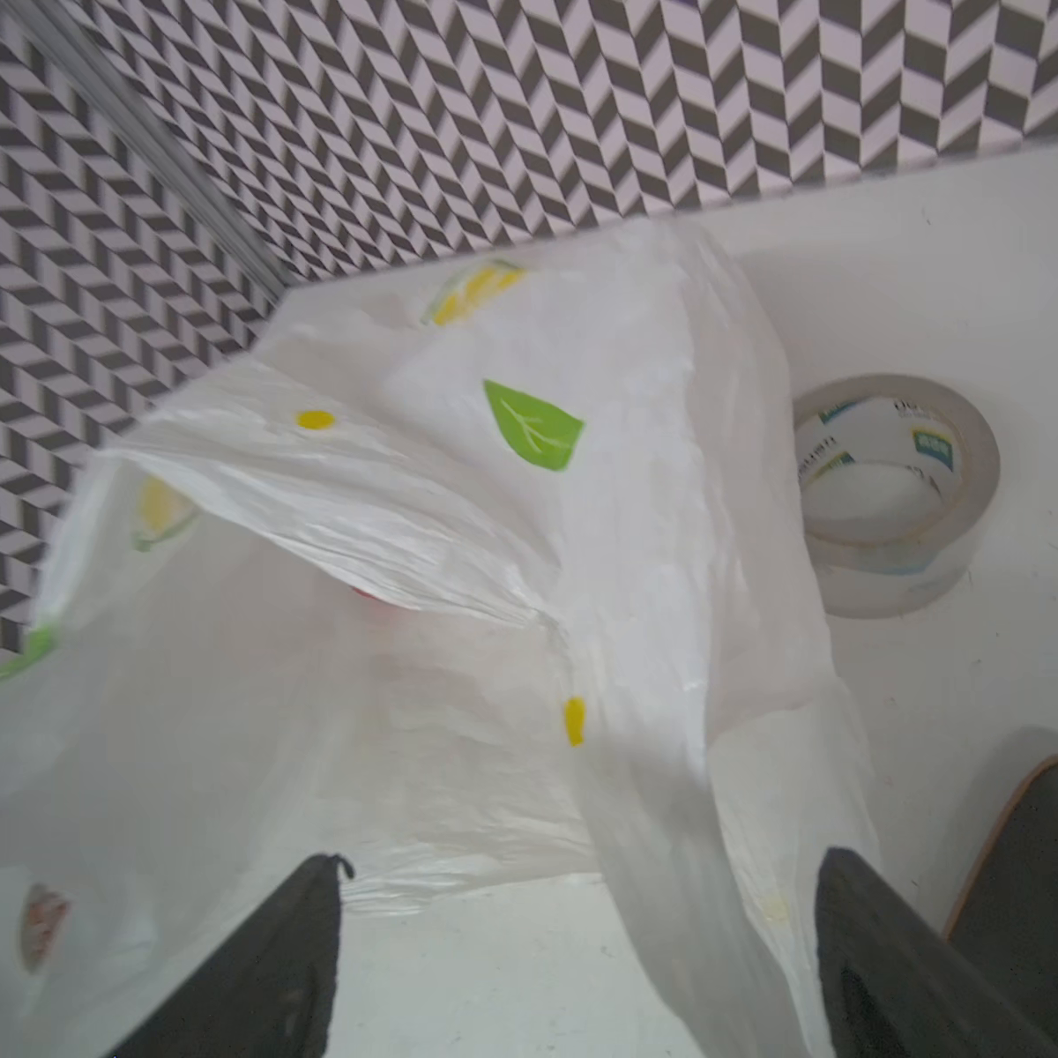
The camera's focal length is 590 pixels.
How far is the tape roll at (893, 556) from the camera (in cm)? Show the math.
Physical size ≈ 10.0 cm
Edges: (890, 375), (911, 609)
Size in the image = sqrt((911 - 890)^2 + (609 - 375)^2) = 235 px
Distance = focal length * physical size / size in the image = 590 * 10.0 / 235 = 25.1 cm
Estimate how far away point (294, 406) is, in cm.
22.3
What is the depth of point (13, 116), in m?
0.54
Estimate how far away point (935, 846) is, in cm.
22.9
